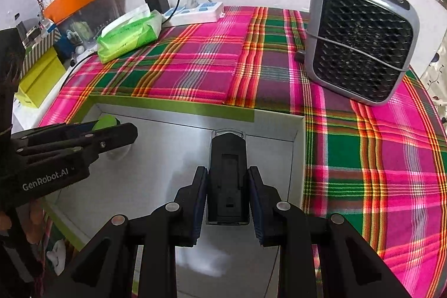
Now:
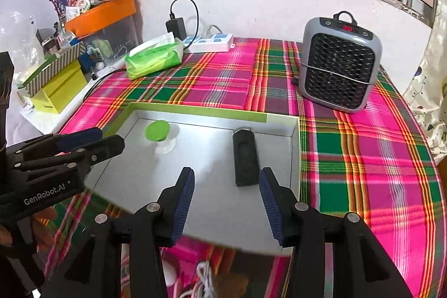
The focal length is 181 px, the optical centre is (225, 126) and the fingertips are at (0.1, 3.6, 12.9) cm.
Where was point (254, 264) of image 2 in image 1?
out of view
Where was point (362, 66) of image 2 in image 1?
[397, 45]
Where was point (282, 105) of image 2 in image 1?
[281, 90]
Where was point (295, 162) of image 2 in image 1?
[295, 178]
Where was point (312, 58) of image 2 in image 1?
[325, 25]
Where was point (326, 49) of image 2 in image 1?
[346, 15]
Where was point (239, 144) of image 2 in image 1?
[223, 156]
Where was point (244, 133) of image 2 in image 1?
[230, 139]
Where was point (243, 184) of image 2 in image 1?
[221, 222]
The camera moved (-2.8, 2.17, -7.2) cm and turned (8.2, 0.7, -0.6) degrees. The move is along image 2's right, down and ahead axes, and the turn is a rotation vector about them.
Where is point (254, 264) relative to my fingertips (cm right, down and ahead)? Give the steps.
In image 1: out of view, so can't triangulate
Depth ≈ 12.6 cm
Right of the camera ≈ 2.6 cm
Down from the camera ≈ 12.3 cm
From the fingertips = (right, down, depth) − fingertips = (2.6, 12.3, 12.6) − (0.1, 3.6, 12.9) = (2.5, 8.7, -0.3) cm
Between the fingers? no
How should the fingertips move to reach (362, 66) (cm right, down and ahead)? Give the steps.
In image 1: (397, 45)
Lens distortion: too large to triangulate
Depth ≈ 17.4 cm
Right of the camera ≈ 17.8 cm
Down from the camera ≈ -7.8 cm
From the fingertips = (right, down, depth) − fingertips = (17.8, -7.8, 17.4) − (0.1, 3.6, 12.9) = (17.7, -11.4, 4.5) cm
Between the fingers? no
